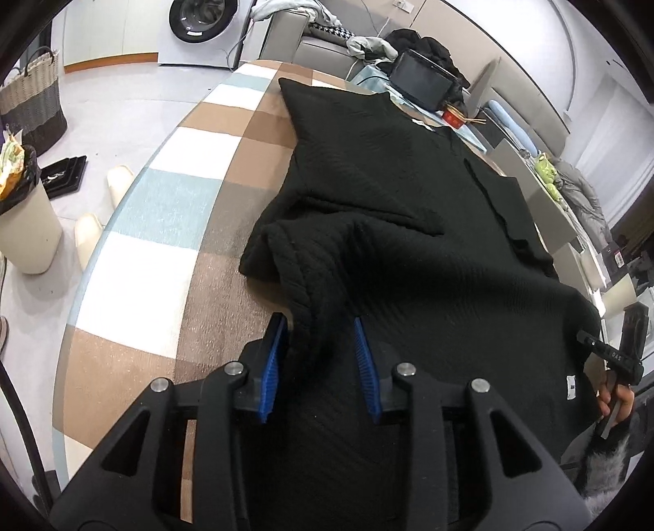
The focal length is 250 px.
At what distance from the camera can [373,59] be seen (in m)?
1.243

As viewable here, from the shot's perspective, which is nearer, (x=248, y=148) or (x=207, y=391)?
(x=207, y=391)

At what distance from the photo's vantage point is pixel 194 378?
120 mm

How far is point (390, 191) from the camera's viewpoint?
237 mm

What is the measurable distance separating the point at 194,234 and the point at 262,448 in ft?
0.479

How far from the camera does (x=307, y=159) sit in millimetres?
216

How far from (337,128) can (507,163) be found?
3.302 ft

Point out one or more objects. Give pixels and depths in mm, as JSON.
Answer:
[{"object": "black knit sweater", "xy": [408, 245], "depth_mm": 168}, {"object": "checked tablecloth", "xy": [164, 195], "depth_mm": 173}]

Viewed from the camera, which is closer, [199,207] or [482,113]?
[199,207]

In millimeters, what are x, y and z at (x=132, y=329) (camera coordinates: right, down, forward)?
(-112, 42, 118)

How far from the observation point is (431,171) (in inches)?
12.16

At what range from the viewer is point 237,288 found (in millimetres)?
158

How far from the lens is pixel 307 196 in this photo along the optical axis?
0.615ft

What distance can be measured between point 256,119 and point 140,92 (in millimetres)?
1599

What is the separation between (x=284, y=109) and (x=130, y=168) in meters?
0.870

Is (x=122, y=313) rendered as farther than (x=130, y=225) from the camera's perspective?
No

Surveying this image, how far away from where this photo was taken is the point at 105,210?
25.44 inches

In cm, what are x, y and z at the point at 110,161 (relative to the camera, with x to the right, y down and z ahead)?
(-89.0, -42.2, 75.2)
